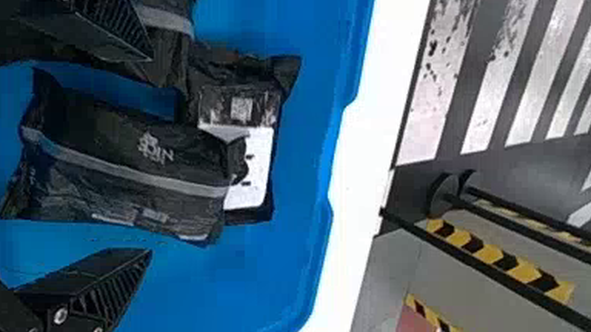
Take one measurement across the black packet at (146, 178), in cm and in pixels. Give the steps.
Real size ≈ 11.5 cm
Edge pixels: (25, 145), (224, 199)
Size in the image = √((224 - 25)² + (199 - 145)²) = 206 px
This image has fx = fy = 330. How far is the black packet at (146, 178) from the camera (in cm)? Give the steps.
Distance = focal length × real size / size in the image = 330 × 11.5 / 206 = 18.4 cm
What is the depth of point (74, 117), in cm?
18.0
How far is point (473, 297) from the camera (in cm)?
210.7
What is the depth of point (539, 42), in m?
2.412
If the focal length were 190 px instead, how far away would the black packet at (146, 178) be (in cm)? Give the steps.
Distance = focal length × real size / size in the image = 190 × 11.5 / 206 = 10.6 cm
